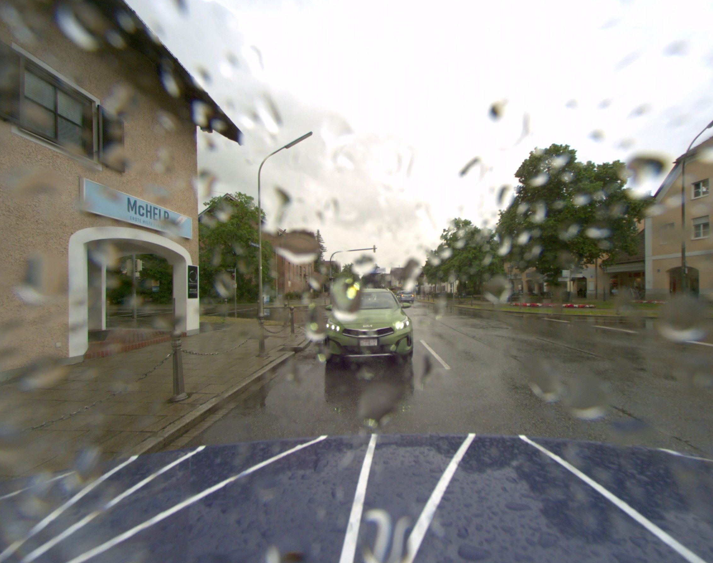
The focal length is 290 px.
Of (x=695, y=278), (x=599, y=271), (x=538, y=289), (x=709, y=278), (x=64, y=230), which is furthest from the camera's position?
(x=538, y=289)

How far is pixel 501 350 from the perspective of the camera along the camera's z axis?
23.0 ft

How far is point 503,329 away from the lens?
33.6ft

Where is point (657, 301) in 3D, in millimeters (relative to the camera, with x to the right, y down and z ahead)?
(22449, 1496, 19864)

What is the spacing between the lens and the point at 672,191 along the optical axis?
870 inches

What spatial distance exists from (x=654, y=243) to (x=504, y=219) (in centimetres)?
1257

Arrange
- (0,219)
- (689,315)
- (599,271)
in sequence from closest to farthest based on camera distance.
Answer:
(0,219), (689,315), (599,271)

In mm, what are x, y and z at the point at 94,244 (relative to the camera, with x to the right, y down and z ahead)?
(-5148, -722, 6105)

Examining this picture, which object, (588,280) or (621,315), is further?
(588,280)

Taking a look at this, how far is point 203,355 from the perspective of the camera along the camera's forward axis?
696 cm

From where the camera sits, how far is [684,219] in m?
21.2

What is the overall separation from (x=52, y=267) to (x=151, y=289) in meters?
32.8

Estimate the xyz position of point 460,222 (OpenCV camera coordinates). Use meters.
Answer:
(19.35, -10.82, 52.30)

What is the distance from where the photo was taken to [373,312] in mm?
7581

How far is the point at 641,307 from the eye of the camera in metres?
18.1

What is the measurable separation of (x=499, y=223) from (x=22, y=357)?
27.7m

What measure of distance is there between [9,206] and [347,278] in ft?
160

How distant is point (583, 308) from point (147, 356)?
79.2 ft

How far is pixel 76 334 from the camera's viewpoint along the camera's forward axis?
18.6 feet

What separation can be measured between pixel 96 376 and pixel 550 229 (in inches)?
982

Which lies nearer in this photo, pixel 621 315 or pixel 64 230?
pixel 64 230

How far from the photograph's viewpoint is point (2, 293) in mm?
4713

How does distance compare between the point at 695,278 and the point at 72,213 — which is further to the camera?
the point at 695,278
